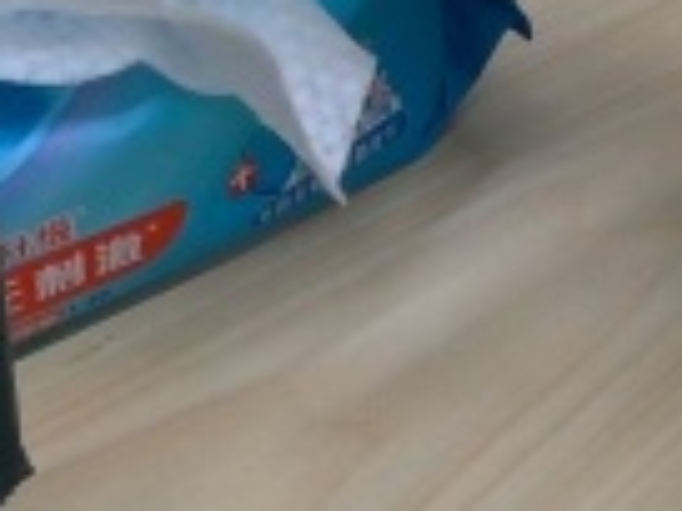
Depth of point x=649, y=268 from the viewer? The depth is 8.2 inches.
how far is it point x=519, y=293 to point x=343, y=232 Around 1.4 inches.
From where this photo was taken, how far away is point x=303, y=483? Maybe 6.8 inches.
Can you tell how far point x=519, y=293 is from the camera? Estimated at 7.9 inches.
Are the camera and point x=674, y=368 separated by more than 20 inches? No.
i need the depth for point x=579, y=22 About 10.3 inches from the camera.
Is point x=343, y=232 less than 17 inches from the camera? Yes.
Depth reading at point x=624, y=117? 9.4 inches.
